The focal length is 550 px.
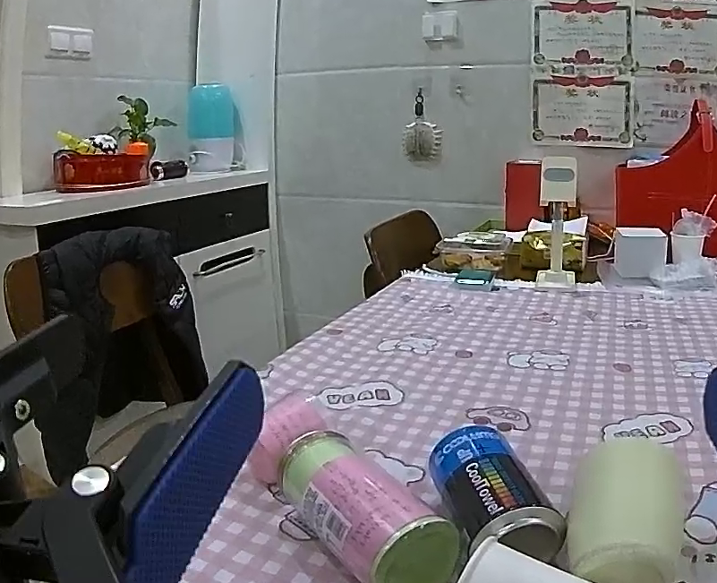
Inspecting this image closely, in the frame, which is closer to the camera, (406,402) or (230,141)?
(406,402)

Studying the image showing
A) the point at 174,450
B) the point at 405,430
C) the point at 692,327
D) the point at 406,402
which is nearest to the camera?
the point at 174,450

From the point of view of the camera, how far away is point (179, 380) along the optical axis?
1256 millimetres

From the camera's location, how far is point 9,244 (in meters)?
1.11

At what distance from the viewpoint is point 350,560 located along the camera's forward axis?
311 mm

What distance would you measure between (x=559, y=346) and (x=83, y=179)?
1162 millimetres

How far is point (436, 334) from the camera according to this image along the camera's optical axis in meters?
0.77

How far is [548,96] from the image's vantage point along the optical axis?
4.398 feet

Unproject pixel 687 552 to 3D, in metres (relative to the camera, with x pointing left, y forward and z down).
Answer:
(-0.215, 0.309, 0.195)

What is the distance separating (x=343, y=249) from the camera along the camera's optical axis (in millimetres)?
1741

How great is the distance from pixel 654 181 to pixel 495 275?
1.543 ft

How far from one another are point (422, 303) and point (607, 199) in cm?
74.5

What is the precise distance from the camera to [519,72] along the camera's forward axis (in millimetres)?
1358

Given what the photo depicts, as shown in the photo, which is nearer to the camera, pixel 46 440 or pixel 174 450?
pixel 174 450

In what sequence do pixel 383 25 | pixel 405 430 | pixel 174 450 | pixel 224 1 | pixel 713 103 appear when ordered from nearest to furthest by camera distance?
pixel 174 450 → pixel 405 430 → pixel 713 103 → pixel 383 25 → pixel 224 1

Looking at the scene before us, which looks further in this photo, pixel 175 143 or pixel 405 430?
pixel 175 143

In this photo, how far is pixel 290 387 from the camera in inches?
24.88

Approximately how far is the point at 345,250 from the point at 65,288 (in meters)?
0.94

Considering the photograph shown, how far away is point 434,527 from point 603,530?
0.10 metres

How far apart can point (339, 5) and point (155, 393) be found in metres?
1.22

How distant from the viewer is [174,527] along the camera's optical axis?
87mm

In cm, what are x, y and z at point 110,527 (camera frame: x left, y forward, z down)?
(4.2, 7.8, 3.9)

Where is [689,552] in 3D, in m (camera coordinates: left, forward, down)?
(-0.216, 0.307, 0.195)
